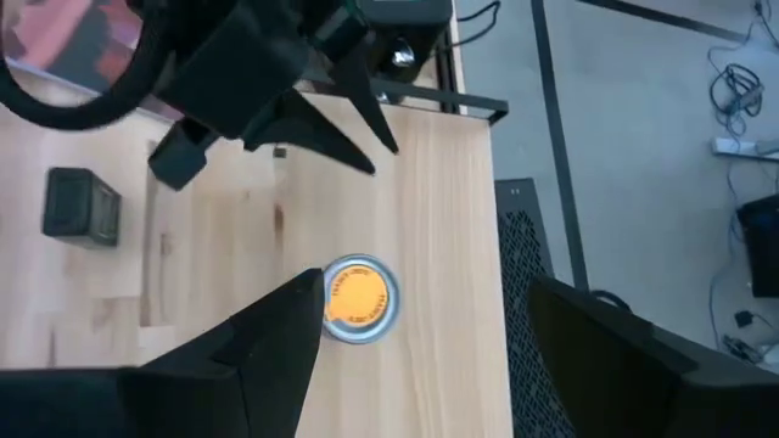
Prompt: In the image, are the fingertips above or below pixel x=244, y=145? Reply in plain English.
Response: The fingertips appear below pixel x=244, y=145 in the image.

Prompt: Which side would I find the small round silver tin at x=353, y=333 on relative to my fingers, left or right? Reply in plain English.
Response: Left, I think.

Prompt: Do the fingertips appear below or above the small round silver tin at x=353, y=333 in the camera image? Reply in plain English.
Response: The fingertips appear above the small round silver tin at x=353, y=333 in the camera image.

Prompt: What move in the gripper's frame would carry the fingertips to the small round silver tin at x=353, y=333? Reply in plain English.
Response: It's 31 mm left, 75 mm down and 80 mm forward.

